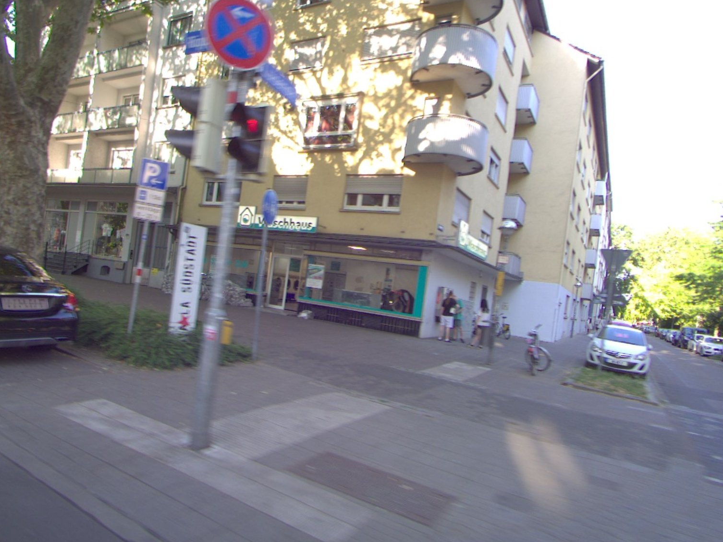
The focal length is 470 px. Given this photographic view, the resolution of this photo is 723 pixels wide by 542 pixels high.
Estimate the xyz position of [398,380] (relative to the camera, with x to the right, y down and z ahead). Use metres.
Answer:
(0.66, 1.89, 8.50)

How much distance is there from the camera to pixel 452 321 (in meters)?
16.2

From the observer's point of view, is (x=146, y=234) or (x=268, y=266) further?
(x=146, y=234)

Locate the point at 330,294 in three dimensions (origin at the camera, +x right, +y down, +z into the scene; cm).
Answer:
(-147, 107, 2228)

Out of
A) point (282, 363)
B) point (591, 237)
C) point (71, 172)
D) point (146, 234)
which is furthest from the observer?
point (591, 237)

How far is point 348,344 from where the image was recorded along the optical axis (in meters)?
12.5

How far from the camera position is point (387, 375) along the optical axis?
877 cm

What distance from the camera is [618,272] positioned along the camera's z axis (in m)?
13.3

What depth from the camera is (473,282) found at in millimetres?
21309

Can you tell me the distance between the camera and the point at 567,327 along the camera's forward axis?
32.6 meters

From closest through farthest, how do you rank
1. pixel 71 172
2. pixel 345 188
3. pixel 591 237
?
pixel 345 188 < pixel 71 172 < pixel 591 237

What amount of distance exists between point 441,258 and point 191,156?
13.8m

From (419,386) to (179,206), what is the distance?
1734 cm

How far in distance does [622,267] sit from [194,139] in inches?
496

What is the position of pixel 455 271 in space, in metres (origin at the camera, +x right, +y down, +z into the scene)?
(3.64, 0.01, 18.73)

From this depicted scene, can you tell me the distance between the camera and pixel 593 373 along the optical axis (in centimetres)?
1343

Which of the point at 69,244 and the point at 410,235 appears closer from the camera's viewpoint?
the point at 410,235

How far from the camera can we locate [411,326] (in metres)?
16.2

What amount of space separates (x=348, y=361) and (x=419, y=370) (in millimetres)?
1549

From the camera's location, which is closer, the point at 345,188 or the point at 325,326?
the point at 325,326

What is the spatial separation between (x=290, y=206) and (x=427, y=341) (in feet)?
25.9

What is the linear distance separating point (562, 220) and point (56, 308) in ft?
80.6

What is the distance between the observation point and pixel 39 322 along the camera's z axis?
18.8 ft
